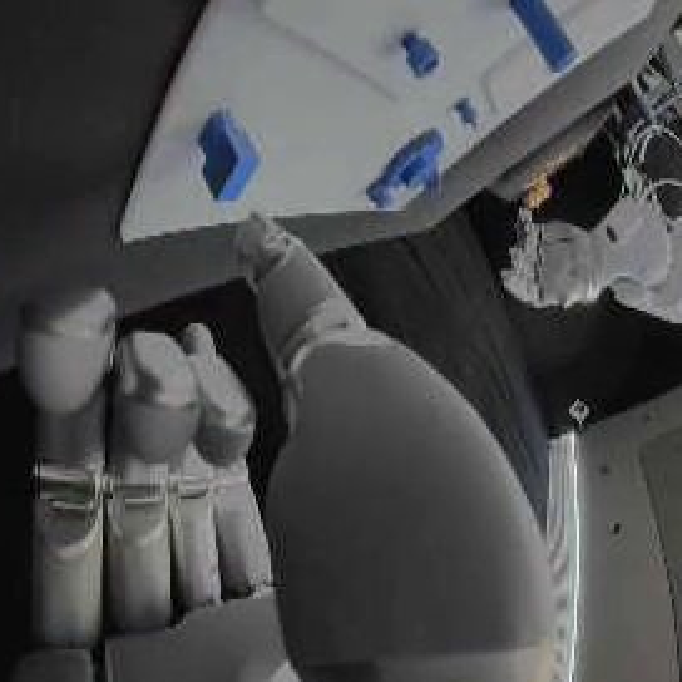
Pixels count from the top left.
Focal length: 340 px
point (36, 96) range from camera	2.7 inches
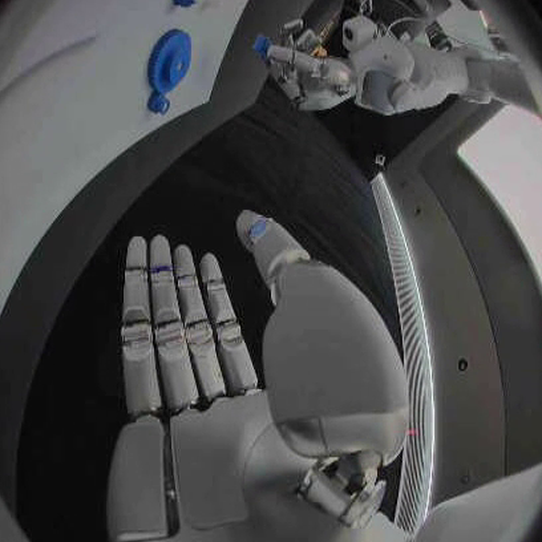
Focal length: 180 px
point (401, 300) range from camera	54.7 inches
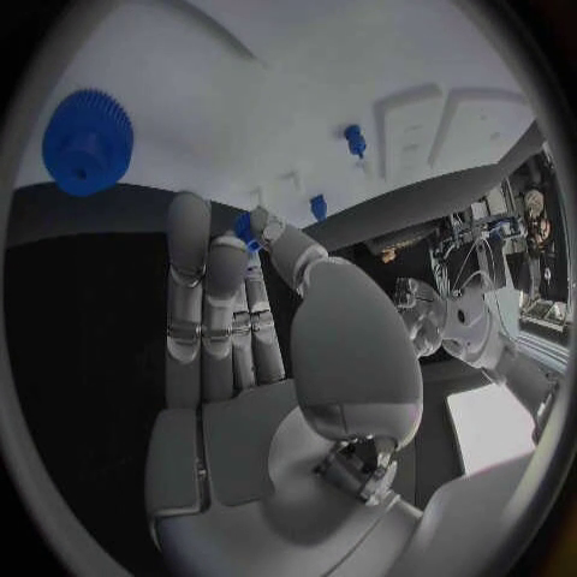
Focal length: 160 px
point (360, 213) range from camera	12.0 inches
